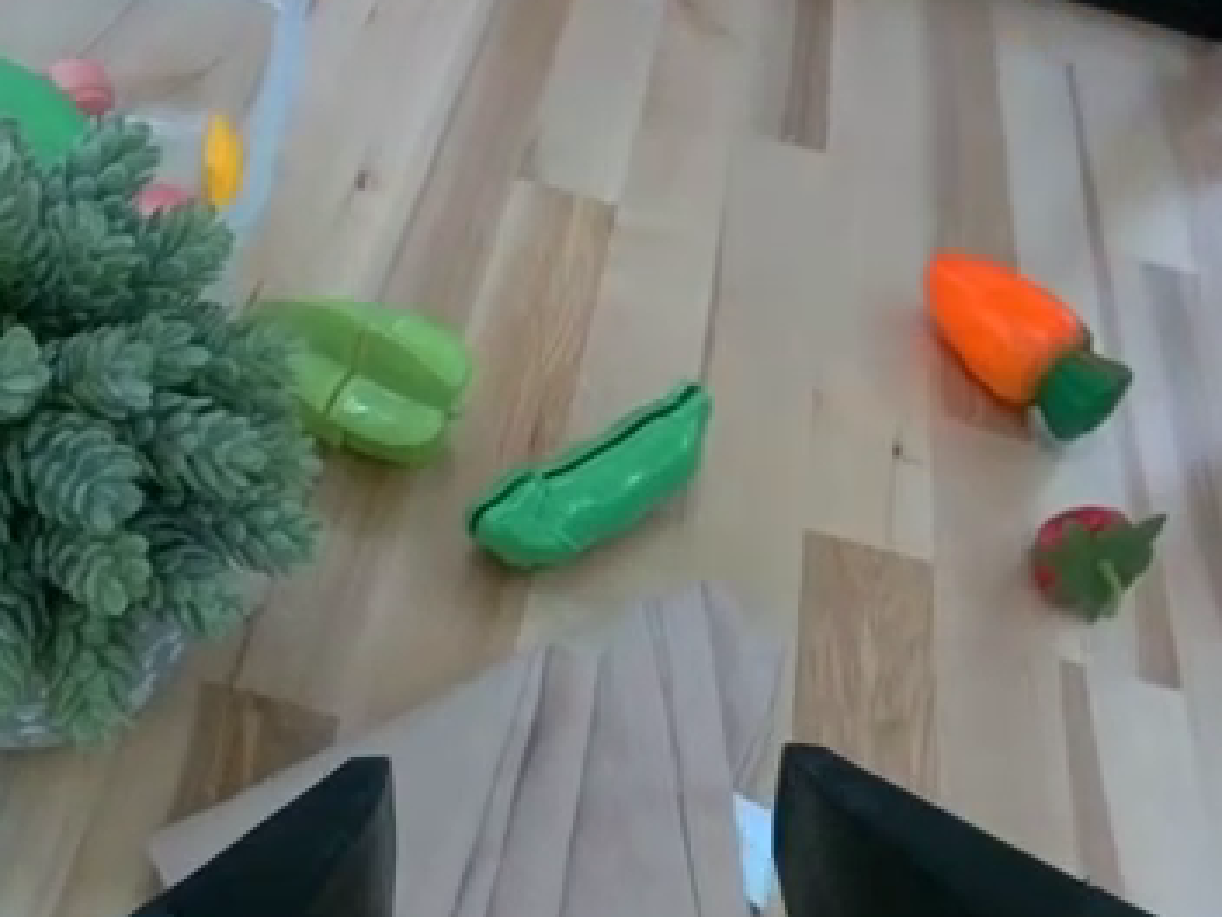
Q1. The pepper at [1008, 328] narrower than 80 mm? Answer in JSON.
A1. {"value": true}

Q2. Imagine sliding the red strawberry at [1095, 543] to where the pepper at [1008, 328] is: how far left/right, up/down and forward/back does it go, by the camera's axes? Use millimetres. Use signs: + is left and down and forward. Answer in JSON.
A2. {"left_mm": 6, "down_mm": -83, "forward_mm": 48}

